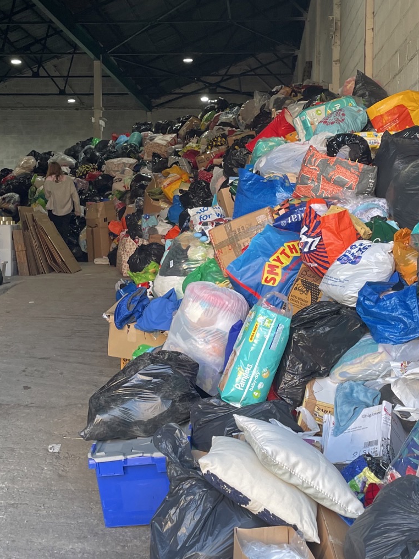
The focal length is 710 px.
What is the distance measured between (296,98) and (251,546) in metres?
5.93

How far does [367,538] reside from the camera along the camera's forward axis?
5.82ft

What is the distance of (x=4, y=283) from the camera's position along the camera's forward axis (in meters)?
8.06

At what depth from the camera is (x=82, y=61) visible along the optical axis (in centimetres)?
2074

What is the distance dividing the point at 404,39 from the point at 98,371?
3.28m

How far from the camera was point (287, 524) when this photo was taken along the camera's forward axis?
6.77 ft

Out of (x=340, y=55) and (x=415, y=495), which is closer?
(x=415, y=495)

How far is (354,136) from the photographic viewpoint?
4206 mm

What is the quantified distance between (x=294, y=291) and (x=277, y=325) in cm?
42

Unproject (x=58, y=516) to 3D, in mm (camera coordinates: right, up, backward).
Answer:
(-618, -967, -2927)

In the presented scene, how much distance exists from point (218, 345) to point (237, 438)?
1.13m

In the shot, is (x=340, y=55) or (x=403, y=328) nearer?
(x=403, y=328)

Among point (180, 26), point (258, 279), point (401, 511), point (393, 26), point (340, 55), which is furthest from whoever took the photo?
point (180, 26)

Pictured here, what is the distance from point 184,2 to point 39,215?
6.22 meters

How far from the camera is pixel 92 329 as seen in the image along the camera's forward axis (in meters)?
6.26

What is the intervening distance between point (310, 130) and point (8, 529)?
3.23 meters

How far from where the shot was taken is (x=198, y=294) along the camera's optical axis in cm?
357

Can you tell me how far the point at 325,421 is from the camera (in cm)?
276

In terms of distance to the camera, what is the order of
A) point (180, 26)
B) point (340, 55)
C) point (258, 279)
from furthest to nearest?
point (180, 26) → point (340, 55) → point (258, 279)

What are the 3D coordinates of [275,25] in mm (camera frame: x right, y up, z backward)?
(1598, 6185, -16986)

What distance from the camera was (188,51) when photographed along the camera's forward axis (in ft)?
61.3

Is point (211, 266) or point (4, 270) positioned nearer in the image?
point (211, 266)

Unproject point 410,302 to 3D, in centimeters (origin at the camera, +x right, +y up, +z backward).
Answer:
(78, -9, -278)
